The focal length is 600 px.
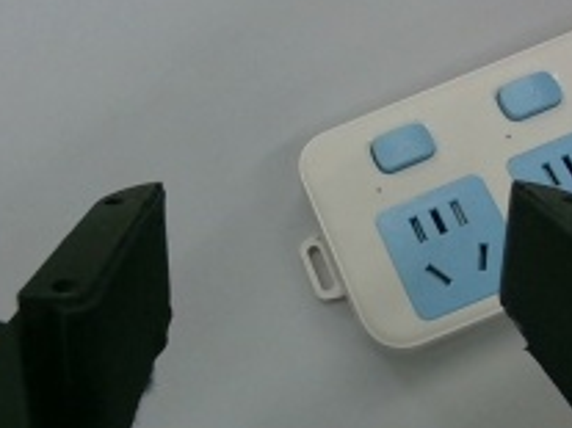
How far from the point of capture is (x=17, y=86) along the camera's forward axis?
245 millimetres

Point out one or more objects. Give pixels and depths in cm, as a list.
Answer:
- power strip (559, 164): 17.5 cm

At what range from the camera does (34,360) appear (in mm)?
72

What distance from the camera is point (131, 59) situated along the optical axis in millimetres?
242

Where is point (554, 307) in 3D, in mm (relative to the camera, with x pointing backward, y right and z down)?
(-91, 40, 14)

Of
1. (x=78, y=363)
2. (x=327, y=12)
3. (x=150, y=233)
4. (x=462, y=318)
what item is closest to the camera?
(x=78, y=363)

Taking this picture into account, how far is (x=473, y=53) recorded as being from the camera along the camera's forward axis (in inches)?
8.80

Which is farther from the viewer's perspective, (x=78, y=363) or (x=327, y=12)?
(x=327, y=12)

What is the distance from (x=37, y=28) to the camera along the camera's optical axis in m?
0.25

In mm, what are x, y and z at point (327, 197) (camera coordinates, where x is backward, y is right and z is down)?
(-183, 13, -5)

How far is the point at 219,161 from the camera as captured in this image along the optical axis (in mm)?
224

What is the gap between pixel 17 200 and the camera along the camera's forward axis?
230mm

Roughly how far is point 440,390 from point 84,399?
0.14 metres

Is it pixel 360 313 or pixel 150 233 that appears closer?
pixel 150 233

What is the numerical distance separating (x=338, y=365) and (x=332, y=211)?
0.05 metres

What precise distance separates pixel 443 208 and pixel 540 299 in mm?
84

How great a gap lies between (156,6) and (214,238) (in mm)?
105

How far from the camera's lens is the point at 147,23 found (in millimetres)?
246
